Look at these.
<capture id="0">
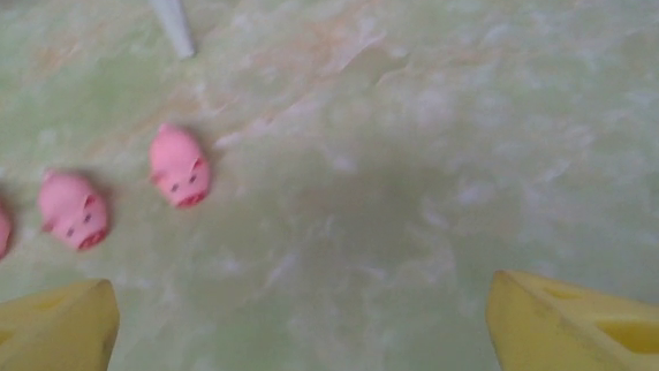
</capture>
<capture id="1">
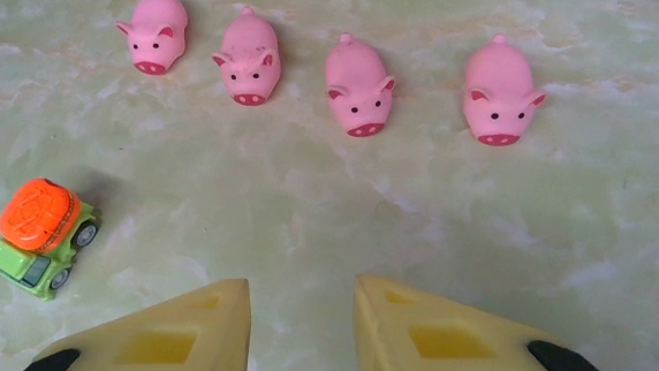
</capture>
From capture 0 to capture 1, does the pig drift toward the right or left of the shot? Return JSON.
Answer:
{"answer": "right"}
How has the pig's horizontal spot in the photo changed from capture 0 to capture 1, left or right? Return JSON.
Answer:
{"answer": "right"}
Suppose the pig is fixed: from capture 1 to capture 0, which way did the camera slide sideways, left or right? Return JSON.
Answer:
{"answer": "right"}
